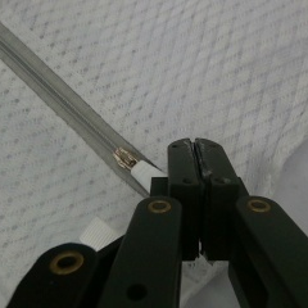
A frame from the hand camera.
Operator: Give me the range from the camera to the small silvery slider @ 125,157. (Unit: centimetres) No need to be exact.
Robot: 12cm
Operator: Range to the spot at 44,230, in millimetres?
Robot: 120mm
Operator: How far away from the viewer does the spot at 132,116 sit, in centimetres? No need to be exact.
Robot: 12cm
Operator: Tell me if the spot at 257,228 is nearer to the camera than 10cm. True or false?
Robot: true
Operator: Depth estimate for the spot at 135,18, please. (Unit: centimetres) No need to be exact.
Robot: 16cm
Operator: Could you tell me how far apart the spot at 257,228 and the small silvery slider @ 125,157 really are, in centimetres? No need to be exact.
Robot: 7cm
